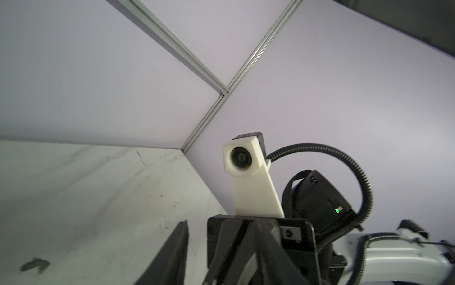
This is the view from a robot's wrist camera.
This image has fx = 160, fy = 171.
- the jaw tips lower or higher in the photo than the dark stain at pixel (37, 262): Higher
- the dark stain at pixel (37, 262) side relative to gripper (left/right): Left
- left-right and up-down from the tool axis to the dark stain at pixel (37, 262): 30 cm to the left, 19 cm down
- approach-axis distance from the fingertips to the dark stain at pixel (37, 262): 9 cm
